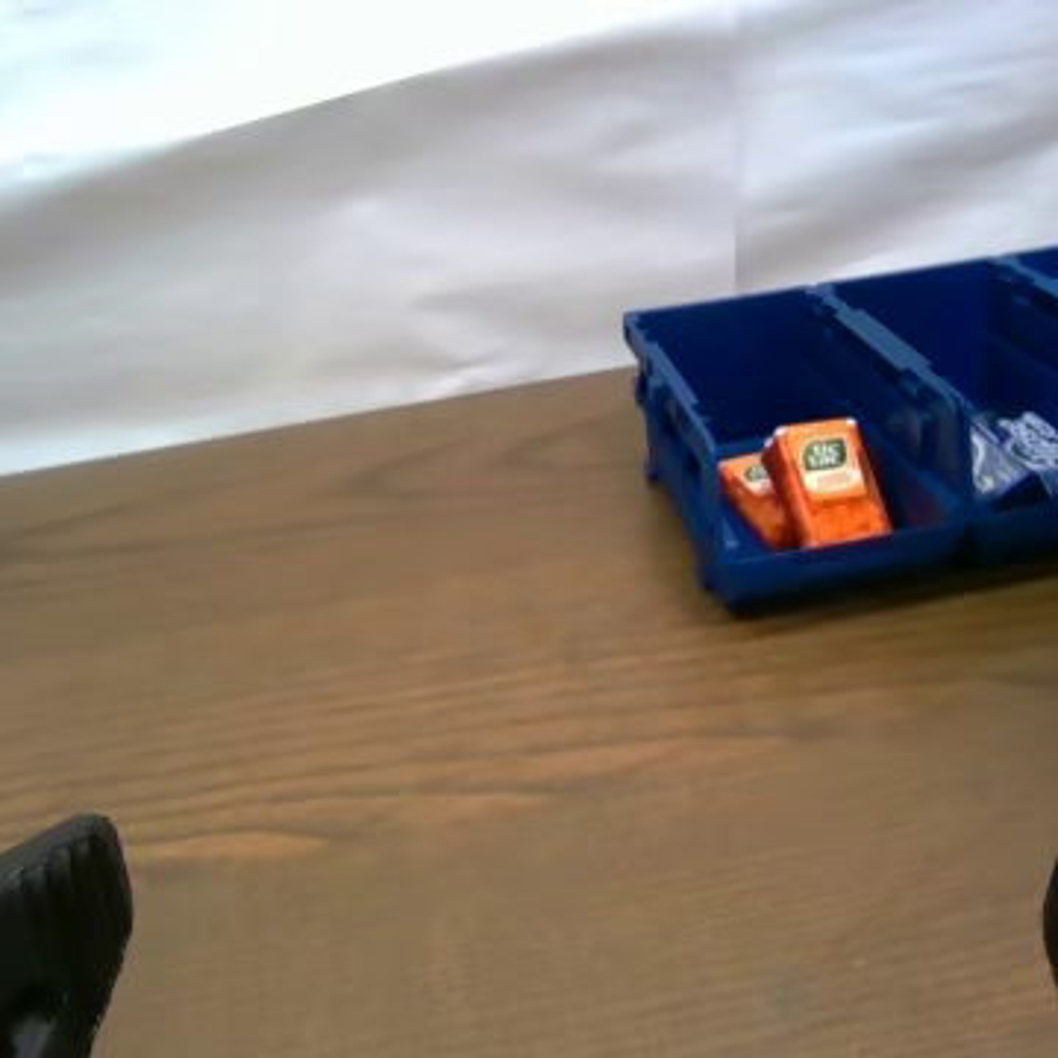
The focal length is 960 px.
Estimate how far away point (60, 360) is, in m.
0.571
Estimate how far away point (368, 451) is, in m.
0.569
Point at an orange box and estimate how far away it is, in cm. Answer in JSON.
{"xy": [818, 468], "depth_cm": 39.4}
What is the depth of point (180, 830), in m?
0.331
